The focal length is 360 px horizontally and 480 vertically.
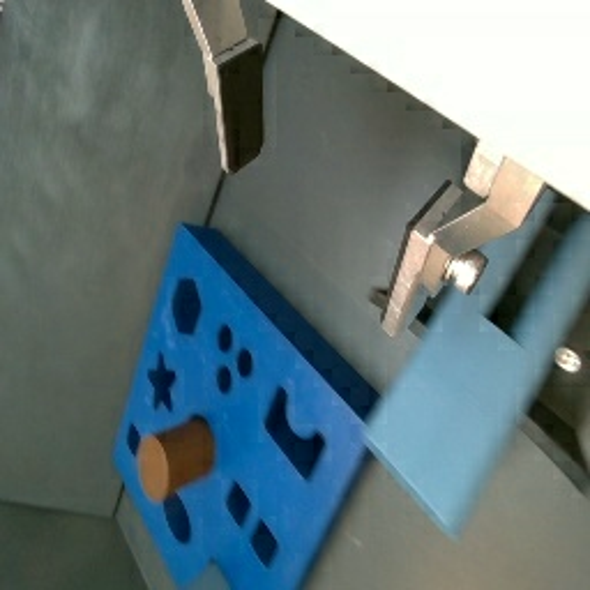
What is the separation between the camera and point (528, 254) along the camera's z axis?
224 mm

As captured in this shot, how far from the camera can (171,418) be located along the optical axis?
1.162 ft

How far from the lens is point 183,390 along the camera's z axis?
0.344m

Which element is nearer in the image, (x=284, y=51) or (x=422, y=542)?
(x=422, y=542)

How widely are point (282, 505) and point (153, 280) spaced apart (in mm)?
232

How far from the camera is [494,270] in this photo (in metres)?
0.194

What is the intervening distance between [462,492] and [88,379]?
412mm

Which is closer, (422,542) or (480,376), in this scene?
(480,376)

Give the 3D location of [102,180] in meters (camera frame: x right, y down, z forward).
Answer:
(-0.185, -0.087, 0.357)

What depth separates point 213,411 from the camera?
0.322 meters

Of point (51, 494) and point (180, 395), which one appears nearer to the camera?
point (180, 395)

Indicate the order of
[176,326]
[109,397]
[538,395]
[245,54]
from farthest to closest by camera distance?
1. [109,397]
2. [176,326]
3. [538,395]
4. [245,54]

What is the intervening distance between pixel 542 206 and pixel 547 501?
0.454 feet

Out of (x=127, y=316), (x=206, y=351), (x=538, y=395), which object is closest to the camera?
(x=538, y=395)

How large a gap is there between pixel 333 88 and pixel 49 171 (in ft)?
0.905

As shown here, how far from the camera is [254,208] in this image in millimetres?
357

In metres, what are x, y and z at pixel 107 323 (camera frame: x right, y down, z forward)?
(-0.205, 0.022, 0.407)

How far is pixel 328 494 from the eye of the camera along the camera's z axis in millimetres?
256

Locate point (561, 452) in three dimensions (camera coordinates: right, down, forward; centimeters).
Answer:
(12.8, 5.5, 16.8)

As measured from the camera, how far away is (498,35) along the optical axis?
61 mm

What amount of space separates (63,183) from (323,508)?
1.083 feet

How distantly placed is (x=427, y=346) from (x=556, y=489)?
124 mm

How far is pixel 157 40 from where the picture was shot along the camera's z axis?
0.325 meters
